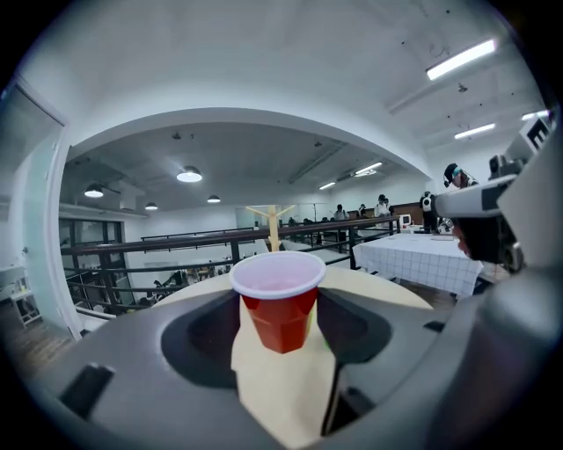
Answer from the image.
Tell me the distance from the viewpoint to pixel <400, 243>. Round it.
It's about 98 cm away.
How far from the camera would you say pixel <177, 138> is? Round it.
Maybe 192 cm.
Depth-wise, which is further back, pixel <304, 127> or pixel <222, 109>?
That's pixel <304, 127>.
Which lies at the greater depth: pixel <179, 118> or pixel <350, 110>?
Pixel <350, 110> sits farther back.
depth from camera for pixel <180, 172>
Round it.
Looks like 214 cm.
